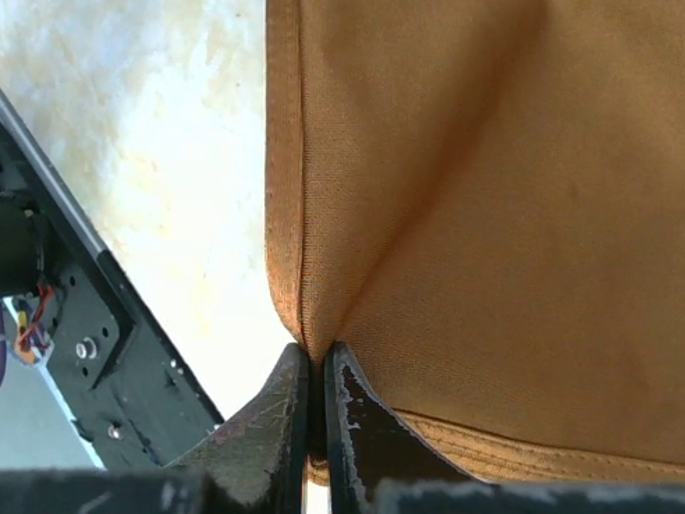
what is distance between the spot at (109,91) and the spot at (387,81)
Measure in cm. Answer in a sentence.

distance from the spot at (109,91) to the spot at (387,81) is roughly 22 cm

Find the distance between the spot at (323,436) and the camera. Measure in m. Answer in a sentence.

The z-distance from the camera to the spot at (323,436) is 0.11 m.

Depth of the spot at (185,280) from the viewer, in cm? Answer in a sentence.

The camera is separated from the spot at (185,280) by 31 cm.

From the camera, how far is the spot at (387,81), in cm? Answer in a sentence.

The z-distance from the camera to the spot at (387,81) is 16 cm.

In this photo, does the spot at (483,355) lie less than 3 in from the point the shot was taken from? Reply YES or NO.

NO

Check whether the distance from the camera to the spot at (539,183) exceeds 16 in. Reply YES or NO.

NO

